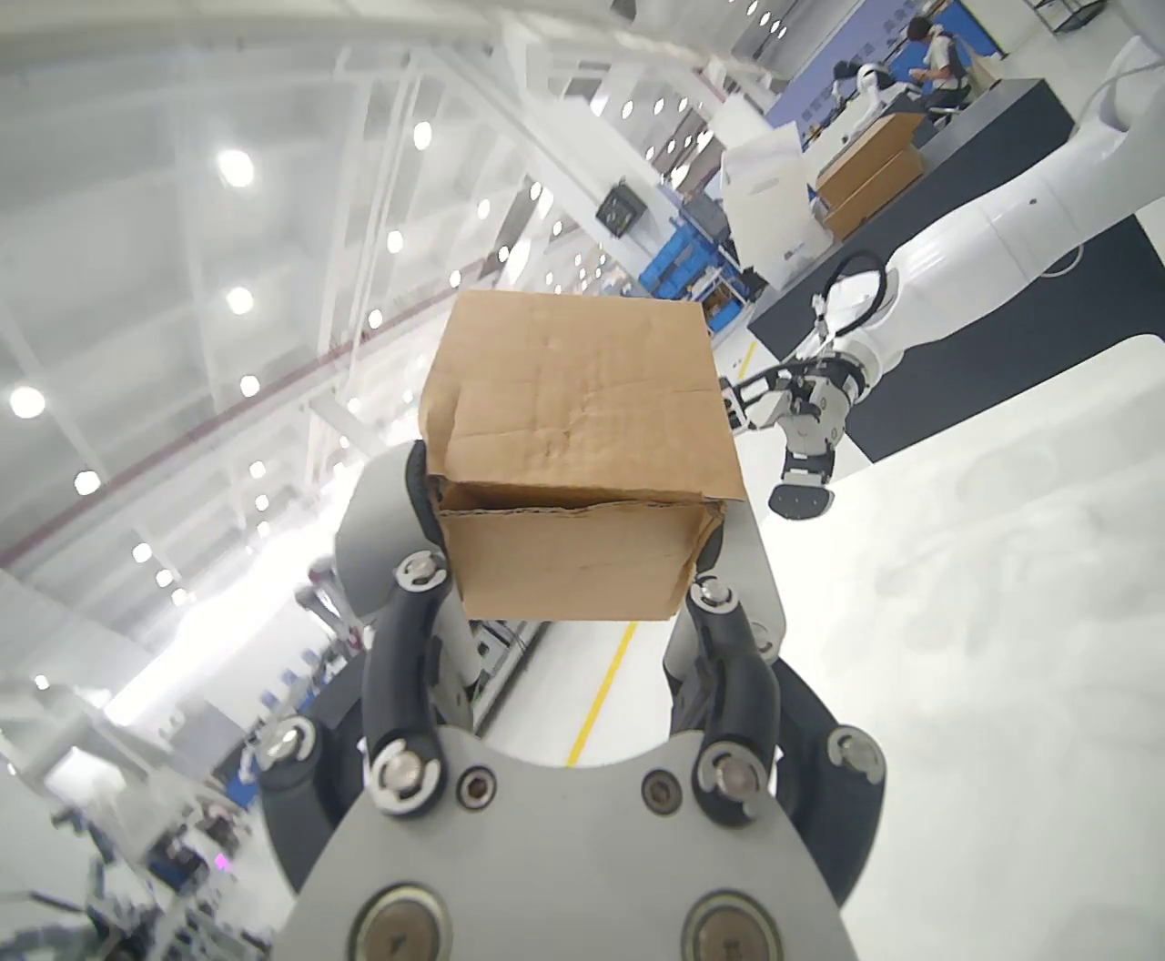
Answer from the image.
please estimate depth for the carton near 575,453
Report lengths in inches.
4in.

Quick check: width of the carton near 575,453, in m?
0.07m.

